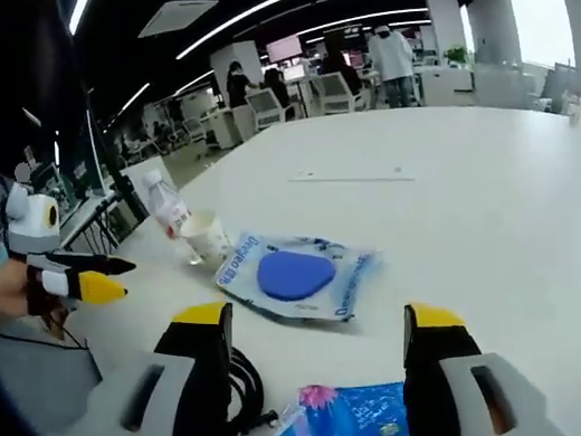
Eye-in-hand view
Q1. The surface at (276, 75) is how far from the camera, in inches?
A1. 103.9 inches

Q2. The surface at (129, 257) is how far from the camera, in inches?
A2. 19.9 inches

Q3. The surface at (341, 53) is how far from the camera, in inches?
A3. 89.4 inches

